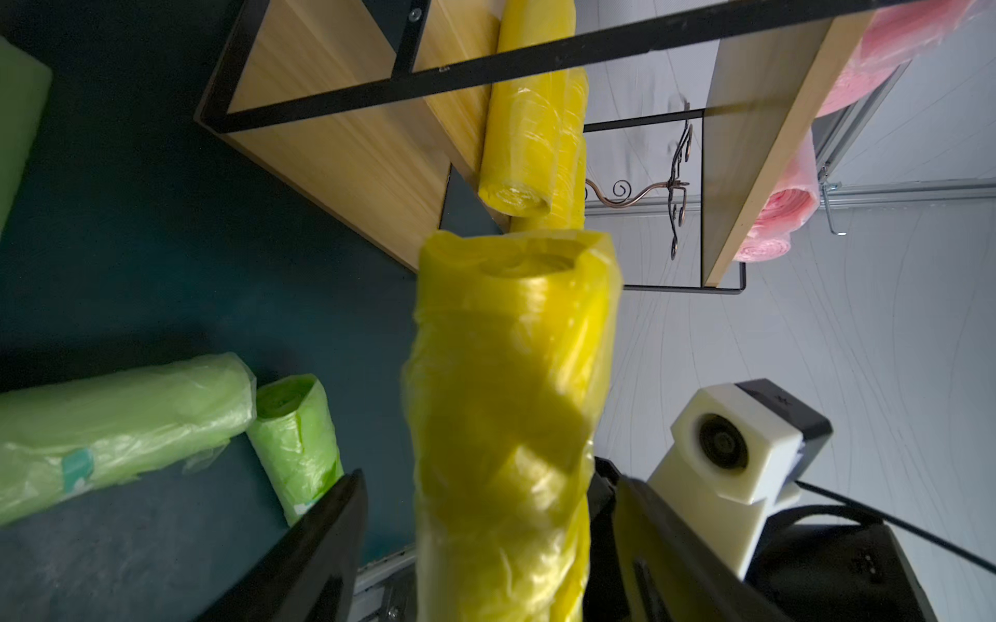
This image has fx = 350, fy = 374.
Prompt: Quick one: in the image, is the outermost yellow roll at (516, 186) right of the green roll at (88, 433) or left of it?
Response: right

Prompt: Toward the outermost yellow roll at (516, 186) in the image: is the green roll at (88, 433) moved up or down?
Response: up

